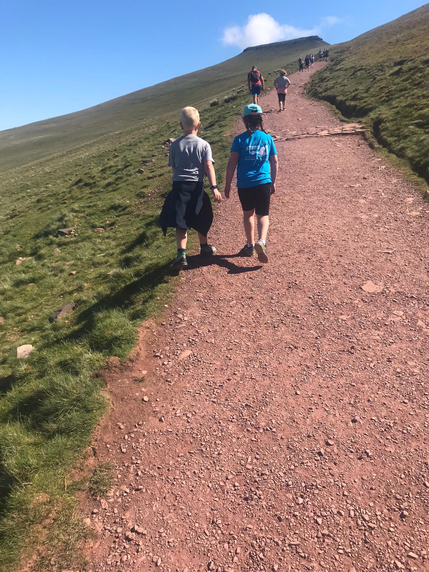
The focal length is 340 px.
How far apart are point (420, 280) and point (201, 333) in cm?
386

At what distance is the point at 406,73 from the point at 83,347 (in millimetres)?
26668

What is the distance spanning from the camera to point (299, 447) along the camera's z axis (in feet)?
11.1

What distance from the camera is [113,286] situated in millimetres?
7535

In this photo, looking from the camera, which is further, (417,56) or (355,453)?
(417,56)

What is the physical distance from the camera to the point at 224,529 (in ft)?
9.34

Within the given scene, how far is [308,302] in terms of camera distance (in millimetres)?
5605

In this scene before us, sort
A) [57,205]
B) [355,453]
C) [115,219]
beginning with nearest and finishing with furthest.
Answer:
[355,453] < [115,219] < [57,205]

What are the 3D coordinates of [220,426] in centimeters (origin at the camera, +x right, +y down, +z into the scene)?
(6, 156, 373)

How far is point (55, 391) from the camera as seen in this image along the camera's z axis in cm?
423

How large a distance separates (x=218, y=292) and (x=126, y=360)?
6.83ft

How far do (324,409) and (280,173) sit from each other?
33.2 feet

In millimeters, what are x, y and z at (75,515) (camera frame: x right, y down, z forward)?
(-1231, 2030, 2973)

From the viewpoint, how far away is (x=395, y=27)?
244 feet

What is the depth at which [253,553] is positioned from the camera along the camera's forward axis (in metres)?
2.66

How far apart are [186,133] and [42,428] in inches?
195

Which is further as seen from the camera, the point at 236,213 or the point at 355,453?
the point at 236,213

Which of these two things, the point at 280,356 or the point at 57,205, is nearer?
the point at 280,356

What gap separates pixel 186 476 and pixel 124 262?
22.7 ft

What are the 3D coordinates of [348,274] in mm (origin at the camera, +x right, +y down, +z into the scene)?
(2482, -215, 6219)

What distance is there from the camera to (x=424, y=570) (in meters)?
2.41

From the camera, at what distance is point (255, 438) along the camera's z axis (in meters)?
3.55

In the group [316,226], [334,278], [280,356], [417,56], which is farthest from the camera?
[417,56]
